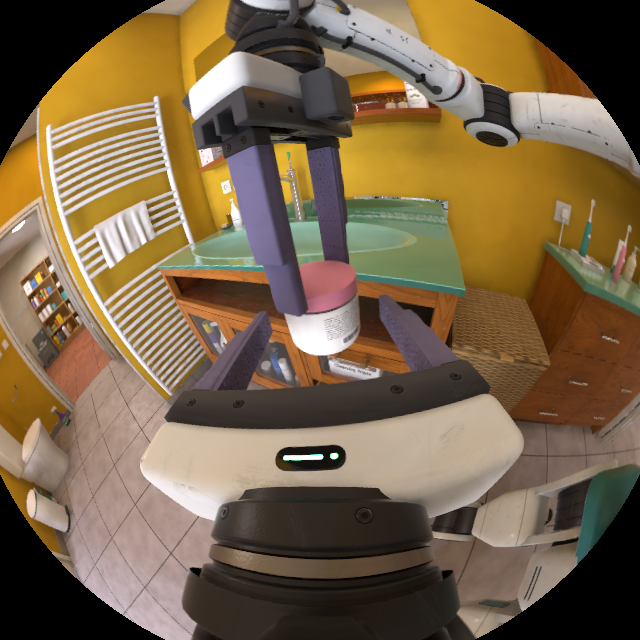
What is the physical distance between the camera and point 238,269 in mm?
550

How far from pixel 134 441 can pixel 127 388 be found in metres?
0.643

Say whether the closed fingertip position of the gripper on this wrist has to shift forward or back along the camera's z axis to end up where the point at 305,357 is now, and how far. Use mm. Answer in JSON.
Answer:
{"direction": "forward", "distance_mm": 478}

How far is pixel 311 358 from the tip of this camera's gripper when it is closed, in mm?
479

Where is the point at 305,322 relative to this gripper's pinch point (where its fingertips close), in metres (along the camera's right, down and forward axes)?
(-0.016, 0.008, -0.032)

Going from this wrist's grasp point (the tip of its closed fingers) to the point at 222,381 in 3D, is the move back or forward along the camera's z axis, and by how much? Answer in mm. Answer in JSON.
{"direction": "back", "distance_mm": 101}

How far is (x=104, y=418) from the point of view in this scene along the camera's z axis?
3.436 feet

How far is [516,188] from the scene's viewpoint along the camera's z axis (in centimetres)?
43.8

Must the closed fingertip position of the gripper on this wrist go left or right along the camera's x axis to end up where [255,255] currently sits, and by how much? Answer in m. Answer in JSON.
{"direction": "left", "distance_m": 0.046}

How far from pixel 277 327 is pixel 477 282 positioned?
2.788 feet

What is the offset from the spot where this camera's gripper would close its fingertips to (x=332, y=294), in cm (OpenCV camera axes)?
(0.5, -1.4, -4.8)

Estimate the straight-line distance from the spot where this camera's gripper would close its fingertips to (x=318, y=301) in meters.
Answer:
0.048

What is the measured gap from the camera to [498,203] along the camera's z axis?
0.518 metres

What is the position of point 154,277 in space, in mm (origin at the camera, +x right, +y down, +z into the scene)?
(-900, -231, 906)

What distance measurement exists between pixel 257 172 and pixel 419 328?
0.432 ft

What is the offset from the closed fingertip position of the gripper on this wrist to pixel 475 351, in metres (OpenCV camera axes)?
(0.447, 0.097, 0.295)

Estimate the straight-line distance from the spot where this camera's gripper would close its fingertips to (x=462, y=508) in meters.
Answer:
0.557

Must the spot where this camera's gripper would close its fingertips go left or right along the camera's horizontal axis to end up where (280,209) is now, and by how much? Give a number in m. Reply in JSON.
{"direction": "left", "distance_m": 0.027}

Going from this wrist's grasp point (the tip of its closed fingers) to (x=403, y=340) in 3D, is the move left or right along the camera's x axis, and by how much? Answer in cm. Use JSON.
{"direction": "right", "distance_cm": 5.2}

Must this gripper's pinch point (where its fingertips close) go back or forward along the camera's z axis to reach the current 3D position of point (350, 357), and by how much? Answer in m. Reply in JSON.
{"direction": "forward", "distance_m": 0.369}
